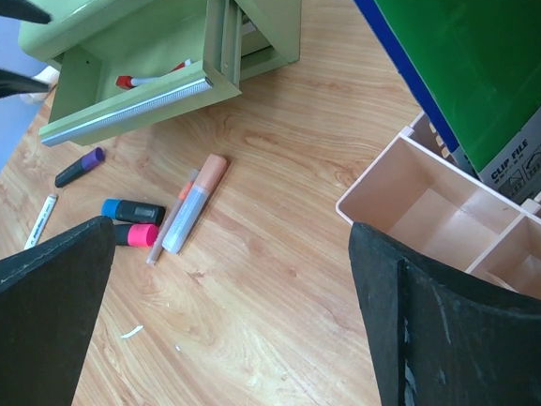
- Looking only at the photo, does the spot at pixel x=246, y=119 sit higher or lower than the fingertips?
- higher
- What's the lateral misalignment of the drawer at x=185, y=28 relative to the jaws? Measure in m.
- 0.06m to the left
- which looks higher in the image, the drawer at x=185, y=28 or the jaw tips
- the drawer at x=185, y=28
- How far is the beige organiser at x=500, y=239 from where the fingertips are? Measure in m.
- 0.14m
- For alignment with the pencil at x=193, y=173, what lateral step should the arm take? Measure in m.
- 0.06m to the left
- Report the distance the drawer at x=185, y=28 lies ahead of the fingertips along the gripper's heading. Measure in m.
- 0.33m
